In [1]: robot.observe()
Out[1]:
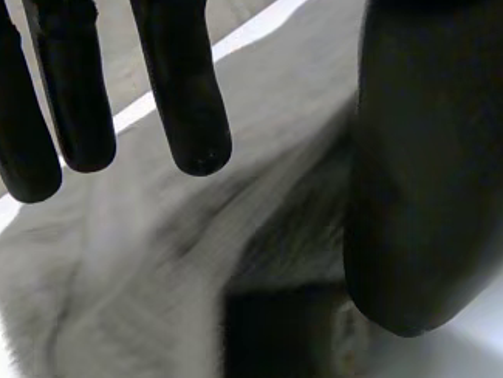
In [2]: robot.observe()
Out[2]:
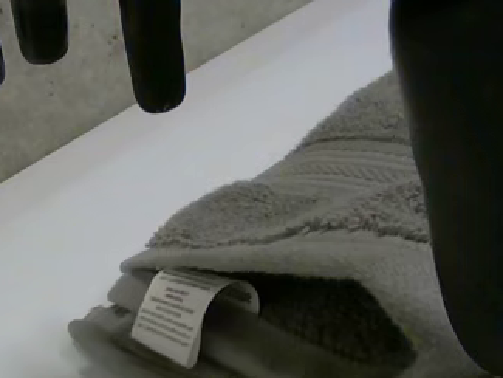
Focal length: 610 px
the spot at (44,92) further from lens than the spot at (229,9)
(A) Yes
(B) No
(B)

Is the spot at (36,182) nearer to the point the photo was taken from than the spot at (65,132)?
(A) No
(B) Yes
(B)

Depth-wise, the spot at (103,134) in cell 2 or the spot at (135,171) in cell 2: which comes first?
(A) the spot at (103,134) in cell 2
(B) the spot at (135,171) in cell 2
(B)

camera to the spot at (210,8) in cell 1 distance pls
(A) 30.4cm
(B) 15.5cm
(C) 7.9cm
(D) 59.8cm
(D)

